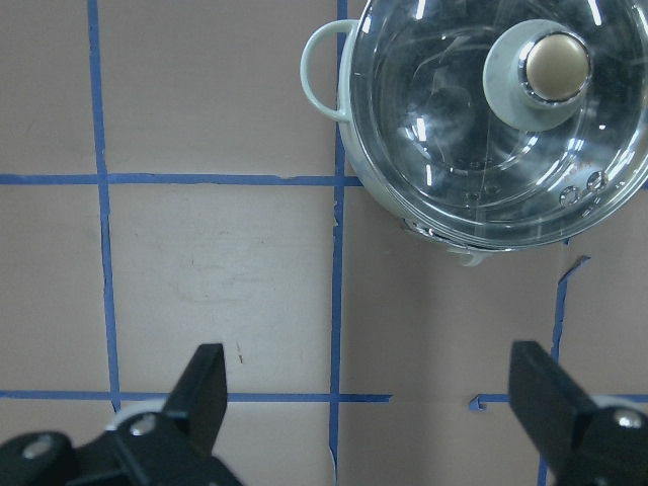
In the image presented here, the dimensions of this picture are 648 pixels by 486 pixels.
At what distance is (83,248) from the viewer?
485 mm

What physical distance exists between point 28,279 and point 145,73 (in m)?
0.246

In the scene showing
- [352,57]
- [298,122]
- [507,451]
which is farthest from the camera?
[507,451]

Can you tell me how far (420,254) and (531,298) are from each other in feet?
0.417

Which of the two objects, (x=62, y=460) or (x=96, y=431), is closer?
(x=62, y=460)

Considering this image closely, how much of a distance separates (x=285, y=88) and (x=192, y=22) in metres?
0.112

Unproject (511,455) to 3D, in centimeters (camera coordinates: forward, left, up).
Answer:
(51.0, -20.0, -23.3)

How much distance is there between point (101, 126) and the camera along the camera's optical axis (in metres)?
0.475

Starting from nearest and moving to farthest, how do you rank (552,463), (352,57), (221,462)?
(221,462) → (552,463) → (352,57)

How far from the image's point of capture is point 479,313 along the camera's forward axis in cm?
49.7

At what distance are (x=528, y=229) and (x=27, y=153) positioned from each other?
480 millimetres

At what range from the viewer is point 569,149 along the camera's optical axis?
35.5 centimetres

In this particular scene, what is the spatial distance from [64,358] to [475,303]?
0.440 m

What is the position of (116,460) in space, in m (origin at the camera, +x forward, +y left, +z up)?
(0.096, 0.044, -0.045)

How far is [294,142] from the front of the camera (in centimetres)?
47.9

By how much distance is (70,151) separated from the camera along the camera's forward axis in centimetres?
47.6

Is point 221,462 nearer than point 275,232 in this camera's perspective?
Yes

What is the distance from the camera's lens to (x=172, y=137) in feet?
1.564

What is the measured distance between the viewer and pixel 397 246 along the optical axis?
1.608ft

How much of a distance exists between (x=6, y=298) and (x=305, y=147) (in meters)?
0.350

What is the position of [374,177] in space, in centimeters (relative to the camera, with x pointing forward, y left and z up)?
(34.9, -3.4, 4.8)

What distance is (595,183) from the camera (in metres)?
0.347

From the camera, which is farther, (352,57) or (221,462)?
(352,57)
